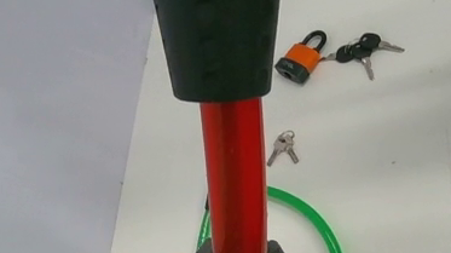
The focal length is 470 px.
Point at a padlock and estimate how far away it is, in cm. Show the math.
Location: (301, 59)
Opposite edges: (286, 76), (326, 37)
Size in the image = √((326 - 286)² + (76 - 37)²) = 56 px
Actual size ≈ 7.2 cm
Depth = focal length · actual size / size in the image = 470 · 7.2 / 56 = 60.4 cm
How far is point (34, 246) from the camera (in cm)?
56.7
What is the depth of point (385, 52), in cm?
54.7
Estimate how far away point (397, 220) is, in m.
0.47
